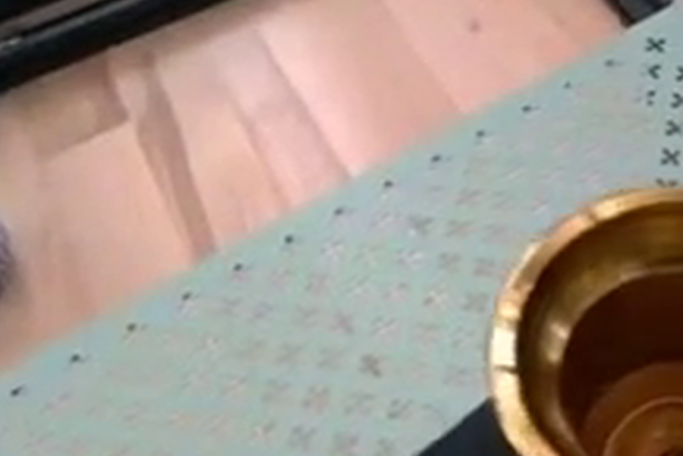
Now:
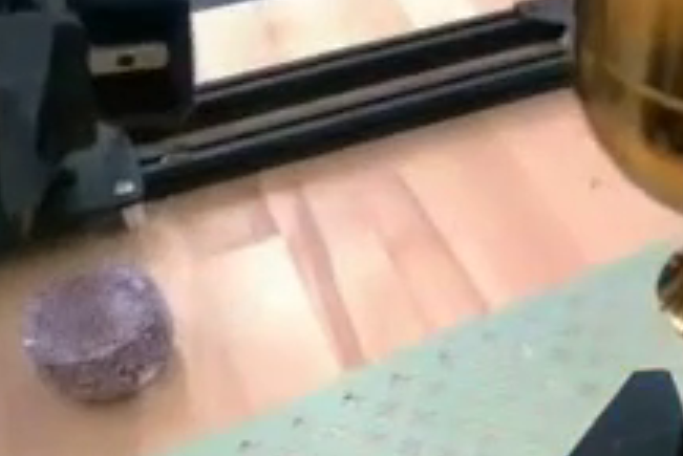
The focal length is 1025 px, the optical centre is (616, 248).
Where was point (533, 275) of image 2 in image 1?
[403, 140]
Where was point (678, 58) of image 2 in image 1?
moved
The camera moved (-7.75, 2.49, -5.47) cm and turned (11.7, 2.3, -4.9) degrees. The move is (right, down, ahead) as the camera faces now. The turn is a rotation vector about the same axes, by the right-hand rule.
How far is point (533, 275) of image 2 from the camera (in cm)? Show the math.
Same point in image 1: (403, 140)
Lens distortion: small
Without the rotation = (403, 140) rotated by (-11.7, -2.3, 4.9) degrees = (361, 330)
Parallax in x = 361 - 533 = -172 px
Pixels from centre = 361 - 616 = -255 px
Depth = (focal length * move right - pixels from centre * move ahead) / parallax = (1025 * (-7.75) - (-255) * (-5.47)) / (-172) = (-7943.75 - 1394.85) / (-172) = -9338.6 / (-172) = 54.3 cm
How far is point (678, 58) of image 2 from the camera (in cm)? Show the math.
Same point in image 1: it moved, so can't triangulate
Depth by eye ≈ 7.2 cm
